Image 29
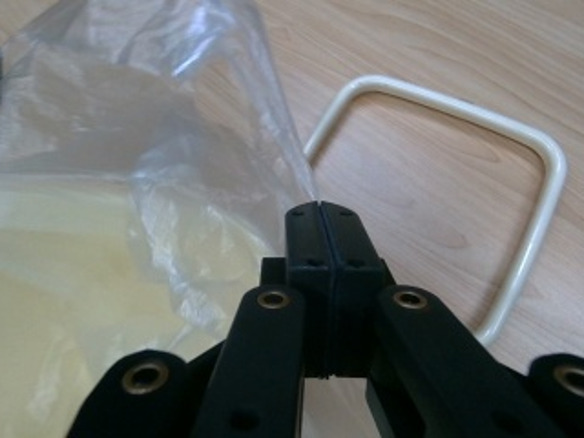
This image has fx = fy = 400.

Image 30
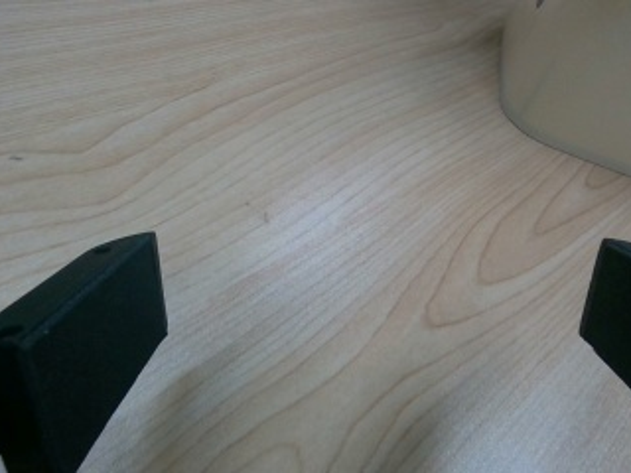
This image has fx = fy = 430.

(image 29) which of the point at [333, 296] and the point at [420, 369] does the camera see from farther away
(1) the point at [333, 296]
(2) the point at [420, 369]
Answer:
(1)
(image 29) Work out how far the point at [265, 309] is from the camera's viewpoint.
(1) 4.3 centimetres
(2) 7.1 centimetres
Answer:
(2)
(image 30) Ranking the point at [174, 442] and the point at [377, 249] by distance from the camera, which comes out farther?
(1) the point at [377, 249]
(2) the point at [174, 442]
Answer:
(1)
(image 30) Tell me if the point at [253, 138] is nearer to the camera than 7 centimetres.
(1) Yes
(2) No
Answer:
(2)
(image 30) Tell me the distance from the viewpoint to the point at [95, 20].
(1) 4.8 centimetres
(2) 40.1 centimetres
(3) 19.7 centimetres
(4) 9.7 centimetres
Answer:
(3)
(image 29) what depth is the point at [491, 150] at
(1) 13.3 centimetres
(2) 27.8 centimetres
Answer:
(2)
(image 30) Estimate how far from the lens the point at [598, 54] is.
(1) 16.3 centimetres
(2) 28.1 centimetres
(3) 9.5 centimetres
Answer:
(1)
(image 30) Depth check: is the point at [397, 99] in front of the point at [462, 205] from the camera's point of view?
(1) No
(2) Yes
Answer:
(1)
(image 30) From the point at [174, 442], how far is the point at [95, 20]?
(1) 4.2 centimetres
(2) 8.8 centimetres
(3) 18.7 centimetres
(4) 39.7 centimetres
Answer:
(3)
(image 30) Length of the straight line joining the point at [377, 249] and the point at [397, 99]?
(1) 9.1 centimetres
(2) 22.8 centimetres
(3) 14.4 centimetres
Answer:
(1)
